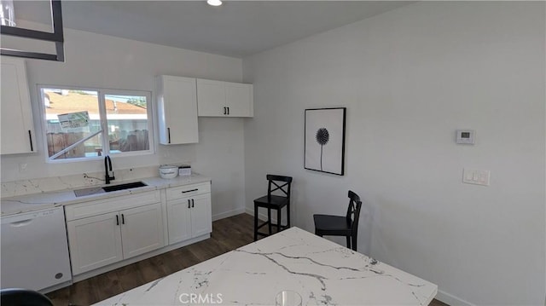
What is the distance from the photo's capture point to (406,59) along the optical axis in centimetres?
239

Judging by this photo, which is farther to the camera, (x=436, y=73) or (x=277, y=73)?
(x=277, y=73)

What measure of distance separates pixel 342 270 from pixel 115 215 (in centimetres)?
249

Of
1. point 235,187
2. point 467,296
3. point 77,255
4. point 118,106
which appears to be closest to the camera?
point 467,296

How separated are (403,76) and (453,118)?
58cm

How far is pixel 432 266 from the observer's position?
2361 mm

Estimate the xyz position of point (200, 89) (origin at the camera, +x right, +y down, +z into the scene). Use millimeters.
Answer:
(-1009, -885, 3617)

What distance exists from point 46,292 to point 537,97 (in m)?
4.37

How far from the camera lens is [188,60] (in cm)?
379

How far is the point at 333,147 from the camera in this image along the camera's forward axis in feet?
9.99

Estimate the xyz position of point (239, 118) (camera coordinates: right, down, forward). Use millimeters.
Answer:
(-572, -579, 4434)

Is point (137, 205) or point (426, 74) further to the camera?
point (137, 205)

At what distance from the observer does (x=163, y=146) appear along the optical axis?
12.0 feet

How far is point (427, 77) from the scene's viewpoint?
2.27 metres

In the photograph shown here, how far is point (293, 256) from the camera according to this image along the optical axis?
5.01 feet

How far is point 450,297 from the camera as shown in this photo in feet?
7.48

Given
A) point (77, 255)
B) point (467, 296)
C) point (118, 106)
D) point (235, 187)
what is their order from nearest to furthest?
point (467, 296), point (77, 255), point (118, 106), point (235, 187)

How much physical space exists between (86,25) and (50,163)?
1540mm

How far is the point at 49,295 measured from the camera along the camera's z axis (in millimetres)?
2482

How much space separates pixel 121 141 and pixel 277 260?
2.84 meters

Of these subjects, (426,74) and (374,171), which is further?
(374,171)

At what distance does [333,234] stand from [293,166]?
1.35 metres

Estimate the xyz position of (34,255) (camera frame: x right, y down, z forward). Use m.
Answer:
(-2.15, 0.92, 2.35)
